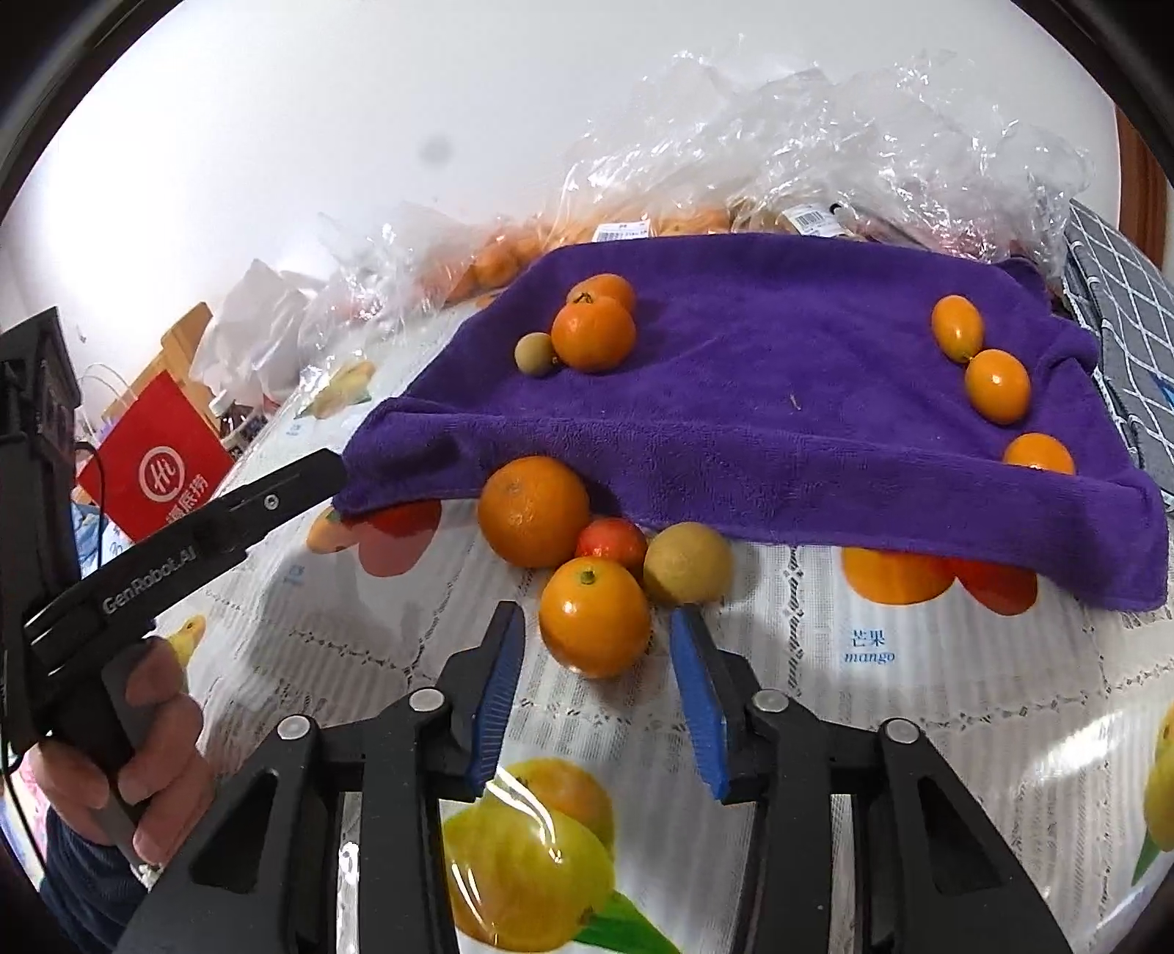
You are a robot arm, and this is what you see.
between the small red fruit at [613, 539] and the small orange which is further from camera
small red fruit
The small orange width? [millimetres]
32
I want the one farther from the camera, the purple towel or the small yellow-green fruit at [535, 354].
small yellow-green fruit
